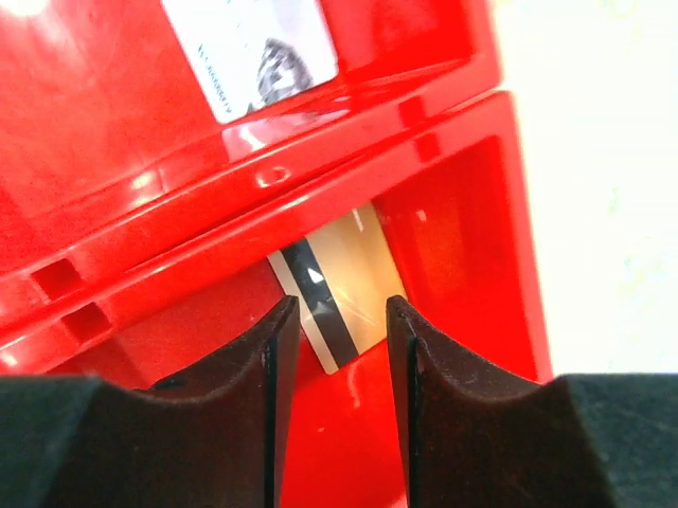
Q: How far from the camera would you say the spot at (456,258) is?
A. 16.7 centimeters
B. 9.1 centimeters
C. 30.5 centimeters
D. 5.0 centimeters
A: A
Q: How far is the spot at (636,156) away from the spot at (38,270)?
A. 3.6 centimeters
B. 16.2 centimeters
C. 7.7 centimeters
D. 34.2 centimeters
A: D
Q: Any idea how far the spot at (384,337) is from the spot at (456,258)?
A. 13.5 centimeters
B. 6.7 centimeters
C. 9.6 centimeters
D. 19.2 centimeters
A: B
Q: am i right that the spot at (636,156) is further from camera than the spot at (34,221)
A. Yes
B. No
A: A
